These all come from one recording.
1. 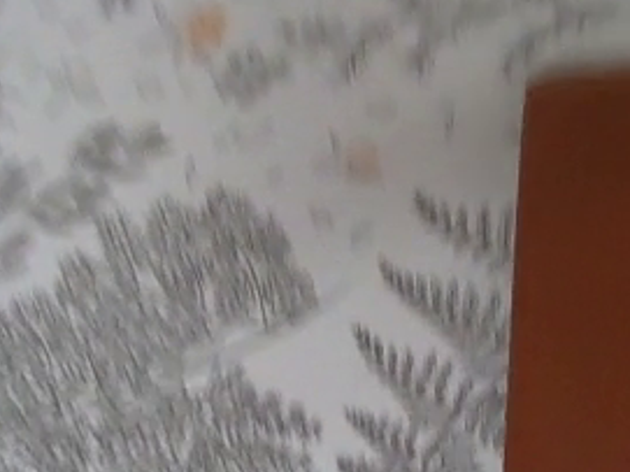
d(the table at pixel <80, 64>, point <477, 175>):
0.128 metres.
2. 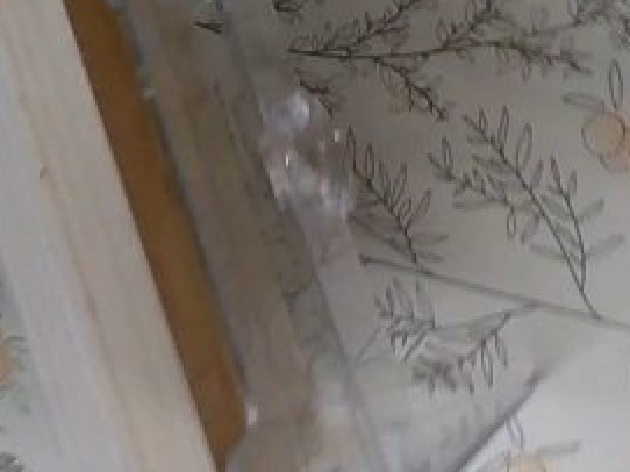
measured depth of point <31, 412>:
0.255 metres.
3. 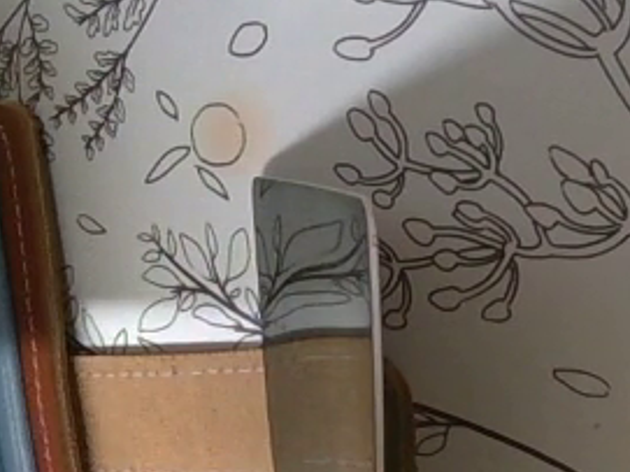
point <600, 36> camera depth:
0.100 metres.
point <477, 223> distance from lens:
0.111 metres.
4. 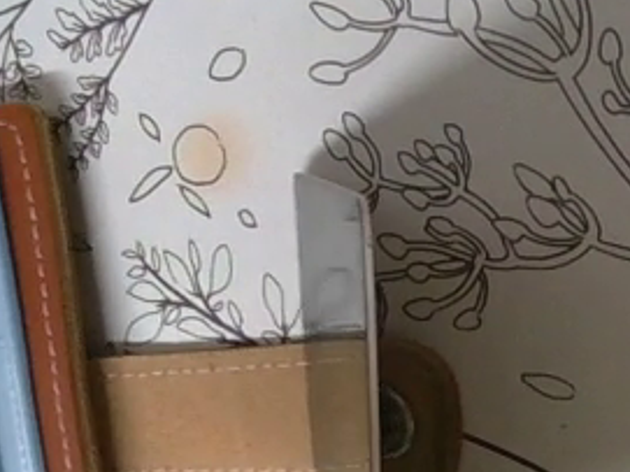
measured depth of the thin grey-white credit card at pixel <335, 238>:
0.121 metres.
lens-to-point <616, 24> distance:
0.104 metres.
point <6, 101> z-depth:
0.149 metres.
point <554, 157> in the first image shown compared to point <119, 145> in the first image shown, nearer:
Point <554, 157> in the first image shown.
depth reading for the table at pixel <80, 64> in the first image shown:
0.281 metres.
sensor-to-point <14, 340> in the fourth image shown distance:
0.135 metres.
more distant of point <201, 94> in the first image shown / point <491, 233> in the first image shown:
Point <201, 94> in the first image shown.
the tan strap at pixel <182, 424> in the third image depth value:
0.136 metres.
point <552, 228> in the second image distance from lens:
0.197 metres.
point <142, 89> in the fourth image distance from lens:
0.136 metres.
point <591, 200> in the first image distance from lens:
0.205 metres.
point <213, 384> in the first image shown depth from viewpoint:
0.239 metres.
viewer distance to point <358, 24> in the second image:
0.214 metres.
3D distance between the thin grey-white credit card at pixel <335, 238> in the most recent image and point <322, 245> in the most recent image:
0.003 metres.
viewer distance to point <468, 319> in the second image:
0.205 metres.
